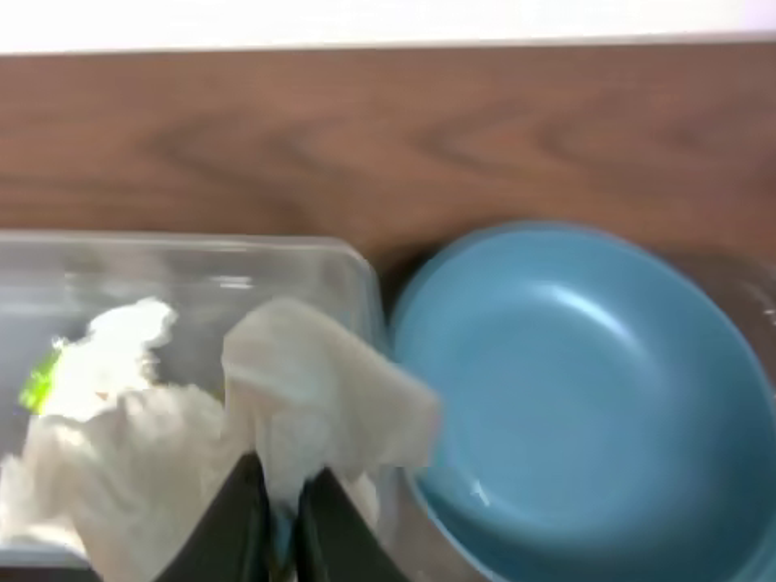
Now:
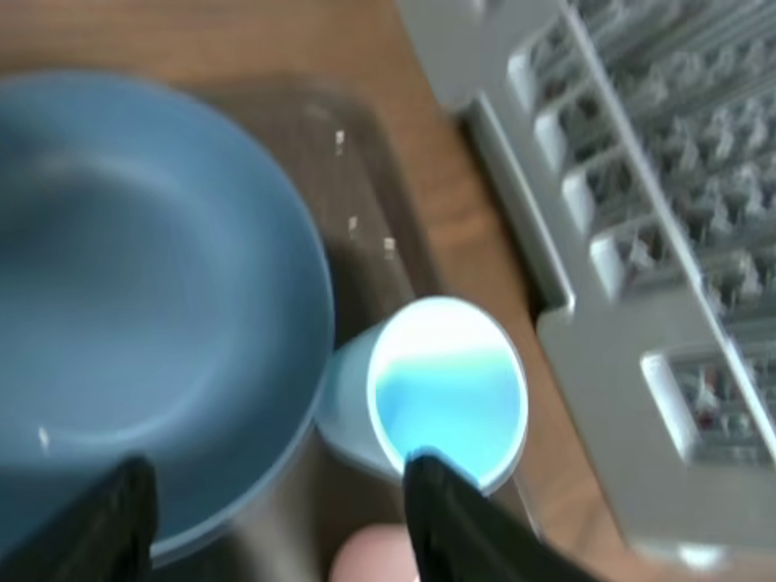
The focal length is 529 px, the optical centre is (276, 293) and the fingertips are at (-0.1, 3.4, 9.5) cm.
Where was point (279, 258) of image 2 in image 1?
[719, 407]
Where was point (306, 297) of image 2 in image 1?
[746, 452]
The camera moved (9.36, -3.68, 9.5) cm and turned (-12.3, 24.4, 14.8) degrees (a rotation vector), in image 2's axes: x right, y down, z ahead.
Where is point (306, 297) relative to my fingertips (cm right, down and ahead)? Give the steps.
Same point in image 1: (746, 452)
Lens distortion: small
Corrected for the turn = (746, 452) rotated by (12.3, -24.4, -14.8) degrees = (442, 242)
Shift in x = 442 - 306 = 136 px
Pixels from centre = 442 - 276 = 166 px
Depth = (focal length · move right - pixels from centre · move ahead) / shift = (529 · 9.36 - 166 · 9.5) / 136 = (4951.44 - 1577) / 136 = 3374.44 / 136 = 24.8 cm
Right of the camera = (x - centre x) · depth / focal length = (306 - 276) · 24.8 / 529 = 1.4 cm
Down from the camera = (y - centre y) · depth / focal length = (297 - 293) · 24.8 / 529 = 0.2 cm
Offset = (right, down, depth) - fingertips = (1.4, 0.2, 24.8) - (-0.1, 3.4, 9.5) = (1.5, -3.2, 15.3) cm
Between the fingers? no
